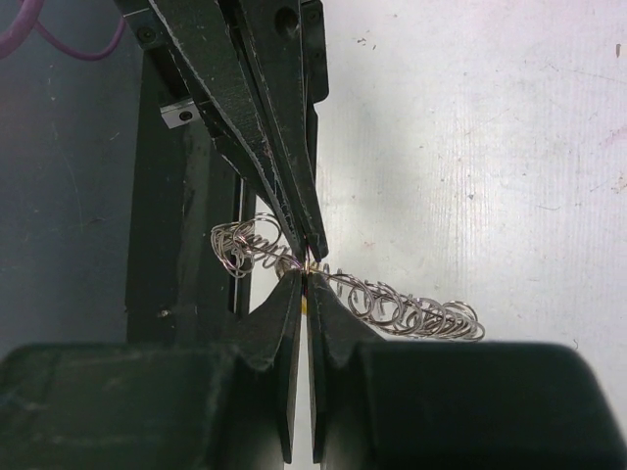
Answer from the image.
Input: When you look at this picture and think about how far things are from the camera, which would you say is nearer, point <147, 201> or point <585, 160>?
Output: point <585, 160>
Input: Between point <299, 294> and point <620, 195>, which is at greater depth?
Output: point <620, 195>
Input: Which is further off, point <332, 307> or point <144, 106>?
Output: point <144, 106>
